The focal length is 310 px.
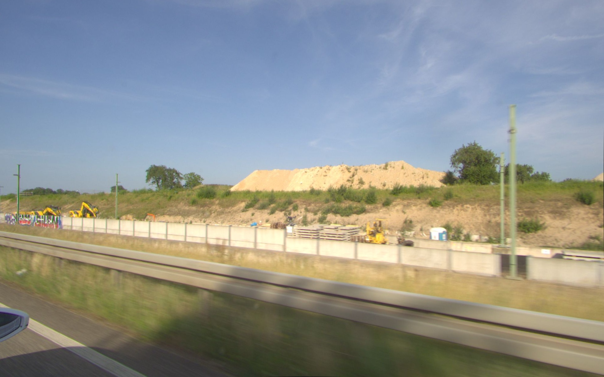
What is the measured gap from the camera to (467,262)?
48.1 ft

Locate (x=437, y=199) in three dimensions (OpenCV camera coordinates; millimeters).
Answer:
(19686, 677, 44882)

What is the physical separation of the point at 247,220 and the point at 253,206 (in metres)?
5.10

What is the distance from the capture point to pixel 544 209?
118 feet

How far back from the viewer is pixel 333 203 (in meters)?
50.6

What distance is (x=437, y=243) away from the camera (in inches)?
1100

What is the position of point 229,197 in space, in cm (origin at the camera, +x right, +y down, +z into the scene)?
(-1611, 66, 6804)

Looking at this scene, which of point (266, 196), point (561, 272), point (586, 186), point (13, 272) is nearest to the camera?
point (13, 272)

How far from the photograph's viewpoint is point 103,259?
4776 millimetres

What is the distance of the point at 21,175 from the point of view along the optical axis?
4395 centimetres

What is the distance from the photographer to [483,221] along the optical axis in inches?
1485

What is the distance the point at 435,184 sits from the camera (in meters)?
58.9

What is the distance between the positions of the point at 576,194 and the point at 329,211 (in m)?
31.2

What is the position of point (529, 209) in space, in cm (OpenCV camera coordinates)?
(2700, 172, 3671)

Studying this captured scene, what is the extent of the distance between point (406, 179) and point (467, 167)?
13302mm

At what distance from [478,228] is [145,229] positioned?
1442 inches

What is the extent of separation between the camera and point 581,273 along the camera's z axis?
494 inches

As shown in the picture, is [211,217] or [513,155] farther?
[211,217]

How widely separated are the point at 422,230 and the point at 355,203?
13394mm

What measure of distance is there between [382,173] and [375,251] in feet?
169

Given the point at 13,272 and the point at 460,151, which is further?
the point at 460,151

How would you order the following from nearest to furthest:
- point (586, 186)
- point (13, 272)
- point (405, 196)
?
point (13, 272)
point (586, 186)
point (405, 196)

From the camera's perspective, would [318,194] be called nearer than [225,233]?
No
